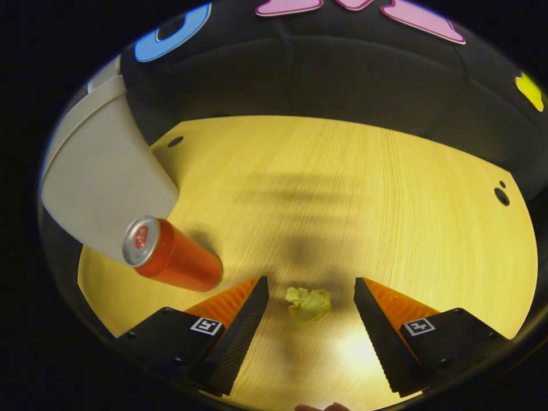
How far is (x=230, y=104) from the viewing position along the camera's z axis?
0.41 m

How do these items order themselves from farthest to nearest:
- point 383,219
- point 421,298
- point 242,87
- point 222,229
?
1. point 242,87
2. point 222,229
3. point 383,219
4. point 421,298

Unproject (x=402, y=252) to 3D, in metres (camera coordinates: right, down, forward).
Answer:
(0.151, 0.065, 0.172)

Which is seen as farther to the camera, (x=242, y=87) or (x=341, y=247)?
(x=242, y=87)

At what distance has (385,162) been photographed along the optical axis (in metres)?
0.26

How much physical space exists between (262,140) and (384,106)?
10.39 inches

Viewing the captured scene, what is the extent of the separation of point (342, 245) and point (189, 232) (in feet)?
0.71

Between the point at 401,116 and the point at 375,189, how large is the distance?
21.6 cm

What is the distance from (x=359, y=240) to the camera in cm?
19.6

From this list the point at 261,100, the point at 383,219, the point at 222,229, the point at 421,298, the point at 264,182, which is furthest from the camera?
the point at 261,100

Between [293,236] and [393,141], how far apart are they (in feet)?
0.97

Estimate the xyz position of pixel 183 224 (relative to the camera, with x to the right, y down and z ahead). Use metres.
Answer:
(-0.145, 0.033, 0.264)

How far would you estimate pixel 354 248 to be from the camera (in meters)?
0.19

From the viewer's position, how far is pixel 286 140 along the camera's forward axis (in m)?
0.34

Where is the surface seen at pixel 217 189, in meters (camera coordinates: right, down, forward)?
(-0.095, -0.031, 0.293)

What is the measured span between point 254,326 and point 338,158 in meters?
0.29

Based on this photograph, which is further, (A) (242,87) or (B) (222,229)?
(A) (242,87)

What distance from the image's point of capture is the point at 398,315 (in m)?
0.07

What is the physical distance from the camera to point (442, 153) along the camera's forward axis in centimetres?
24.8

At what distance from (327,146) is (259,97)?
8.81 inches

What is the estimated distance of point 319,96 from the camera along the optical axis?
30.9 centimetres

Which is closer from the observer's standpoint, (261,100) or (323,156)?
(323,156)

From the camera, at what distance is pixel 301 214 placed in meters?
0.23
